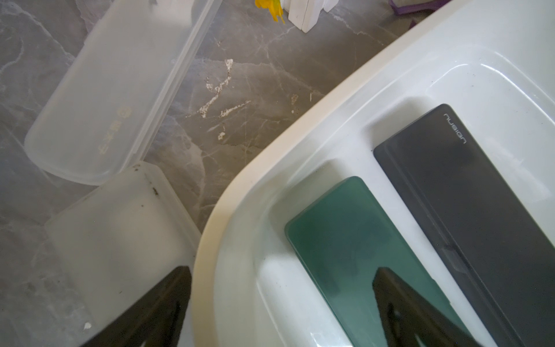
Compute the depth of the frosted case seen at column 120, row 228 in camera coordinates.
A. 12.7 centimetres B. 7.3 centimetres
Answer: A
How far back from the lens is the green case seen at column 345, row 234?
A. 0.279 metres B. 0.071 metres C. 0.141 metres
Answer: C
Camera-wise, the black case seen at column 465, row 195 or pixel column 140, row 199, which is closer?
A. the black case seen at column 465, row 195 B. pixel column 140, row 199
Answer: B
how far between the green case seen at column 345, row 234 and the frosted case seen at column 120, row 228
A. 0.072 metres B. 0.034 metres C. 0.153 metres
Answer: C
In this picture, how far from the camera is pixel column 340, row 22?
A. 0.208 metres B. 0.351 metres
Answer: A
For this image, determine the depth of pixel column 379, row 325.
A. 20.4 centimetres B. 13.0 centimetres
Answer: B
